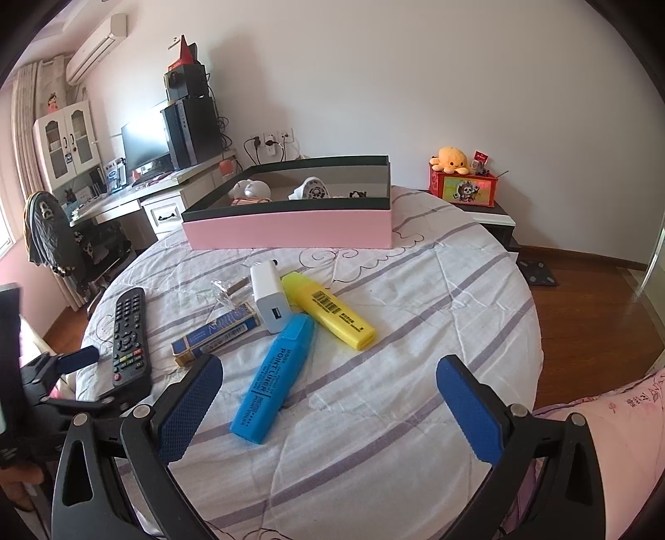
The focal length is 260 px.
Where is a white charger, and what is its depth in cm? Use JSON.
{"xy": [270, 297], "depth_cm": 18.7}
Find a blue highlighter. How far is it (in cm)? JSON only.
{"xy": [272, 380], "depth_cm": 15.3}
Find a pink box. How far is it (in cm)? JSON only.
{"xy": [291, 227], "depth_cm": 28.8}
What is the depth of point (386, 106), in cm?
105.0
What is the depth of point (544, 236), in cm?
125.7
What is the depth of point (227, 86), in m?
1.057
